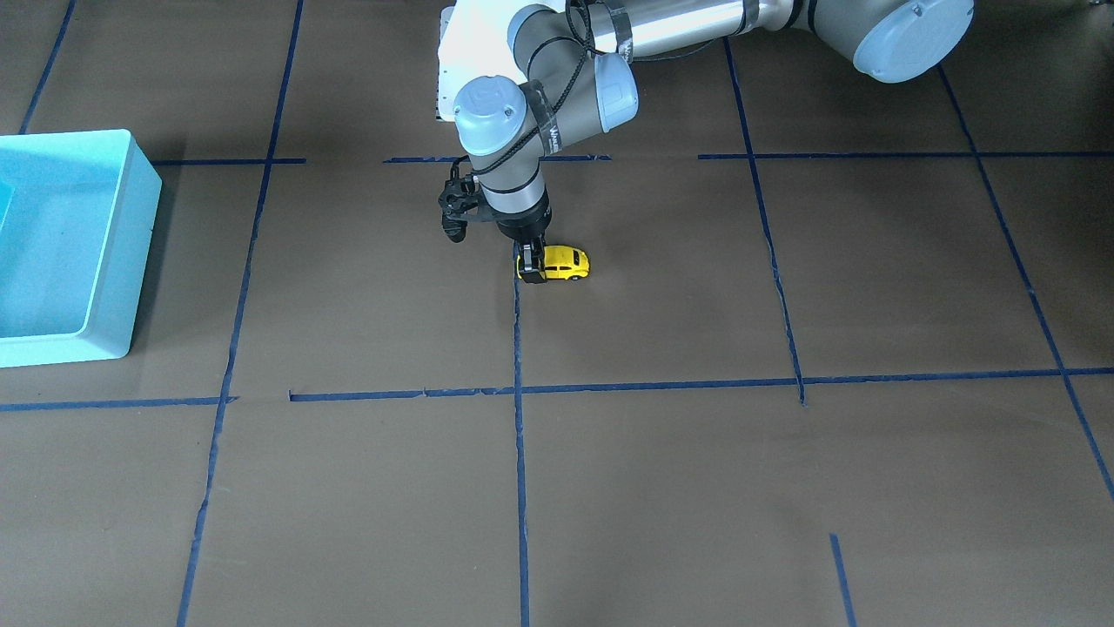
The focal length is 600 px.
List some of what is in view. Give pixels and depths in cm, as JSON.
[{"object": "turquoise plastic storage bin", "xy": [78, 209], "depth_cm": 91.7}]
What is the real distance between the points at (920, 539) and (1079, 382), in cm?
36.6
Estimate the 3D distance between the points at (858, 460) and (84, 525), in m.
1.00
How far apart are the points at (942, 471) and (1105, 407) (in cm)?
27.9
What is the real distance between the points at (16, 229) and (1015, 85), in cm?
169.8
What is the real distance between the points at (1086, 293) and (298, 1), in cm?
143.2
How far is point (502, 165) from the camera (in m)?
0.65
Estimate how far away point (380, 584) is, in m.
0.73
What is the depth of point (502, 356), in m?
0.85
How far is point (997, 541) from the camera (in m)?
0.78
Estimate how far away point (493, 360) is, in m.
0.85
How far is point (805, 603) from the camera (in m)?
0.73
